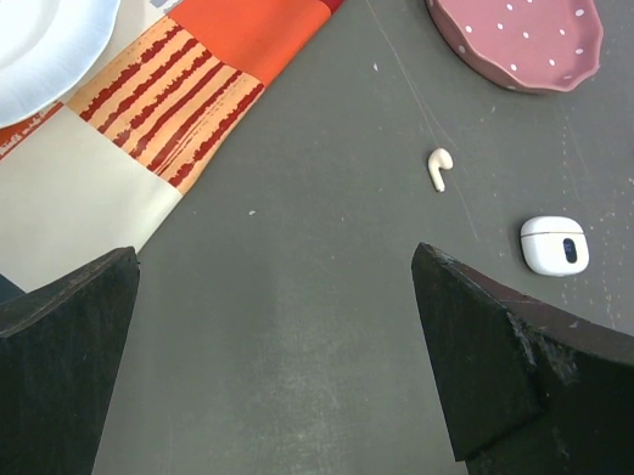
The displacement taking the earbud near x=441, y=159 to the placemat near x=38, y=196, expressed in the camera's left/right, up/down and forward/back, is 25.1 cm left, 2.7 cm down and 9.6 cm back.
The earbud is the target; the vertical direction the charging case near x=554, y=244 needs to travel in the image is up.
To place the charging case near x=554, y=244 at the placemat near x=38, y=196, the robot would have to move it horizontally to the left in the image.
